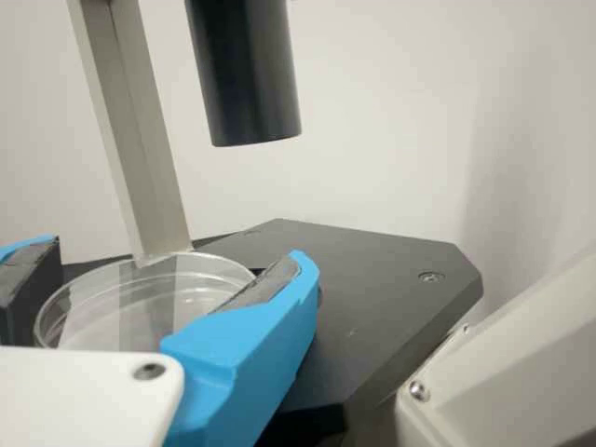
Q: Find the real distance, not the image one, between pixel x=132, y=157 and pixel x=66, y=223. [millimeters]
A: 663 mm.
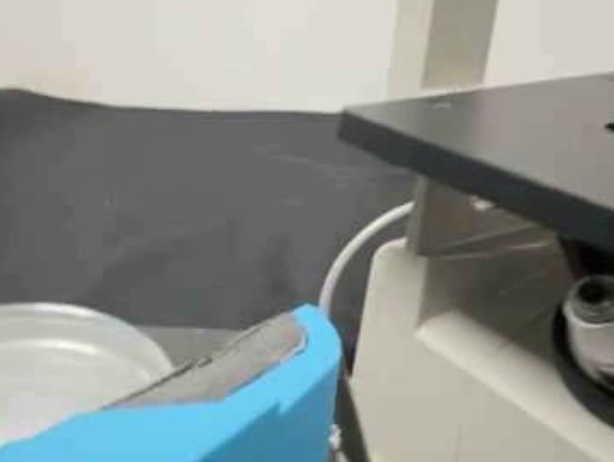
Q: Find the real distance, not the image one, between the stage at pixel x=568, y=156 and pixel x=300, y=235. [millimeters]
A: 395 mm.
